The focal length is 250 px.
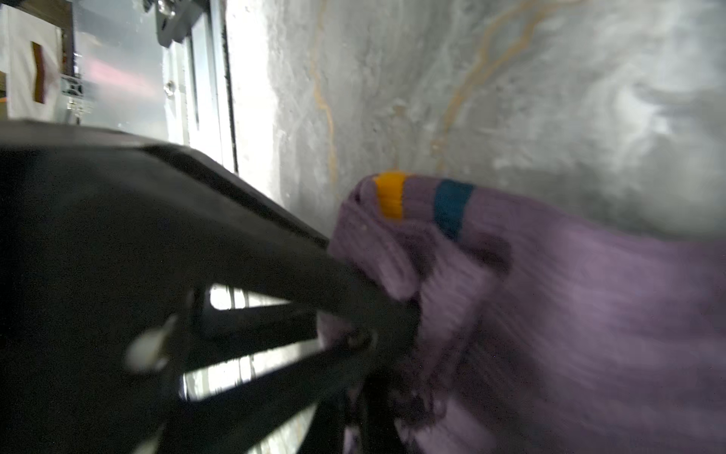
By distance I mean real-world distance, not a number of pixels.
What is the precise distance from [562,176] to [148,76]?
0.323 metres

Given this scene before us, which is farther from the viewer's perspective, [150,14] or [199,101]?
[150,14]

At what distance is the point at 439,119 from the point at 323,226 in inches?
2.43

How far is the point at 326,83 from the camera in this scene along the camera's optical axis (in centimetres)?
11.0

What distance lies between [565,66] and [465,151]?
2.8 centimetres

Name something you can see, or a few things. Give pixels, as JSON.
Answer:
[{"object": "purple sock", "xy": [569, 314]}]

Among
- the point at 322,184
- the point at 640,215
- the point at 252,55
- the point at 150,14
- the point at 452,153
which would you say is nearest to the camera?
the point at 640,215

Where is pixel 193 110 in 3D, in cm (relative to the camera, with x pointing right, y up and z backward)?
(-11.5, 7.6, -18.6)

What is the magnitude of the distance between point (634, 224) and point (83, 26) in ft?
2.352

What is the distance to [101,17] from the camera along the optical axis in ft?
1.150

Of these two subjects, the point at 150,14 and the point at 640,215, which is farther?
the point at 150,14

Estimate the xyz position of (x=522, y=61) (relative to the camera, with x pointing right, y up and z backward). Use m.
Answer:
(0.046, 0.040, -0.068)

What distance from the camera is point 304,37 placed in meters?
0.117

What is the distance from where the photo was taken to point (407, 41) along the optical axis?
8.8 centimetres

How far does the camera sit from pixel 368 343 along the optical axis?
7.3 centimetres

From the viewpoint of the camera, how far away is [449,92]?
80mm

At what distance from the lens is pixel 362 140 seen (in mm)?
100

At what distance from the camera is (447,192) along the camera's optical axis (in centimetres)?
7.5
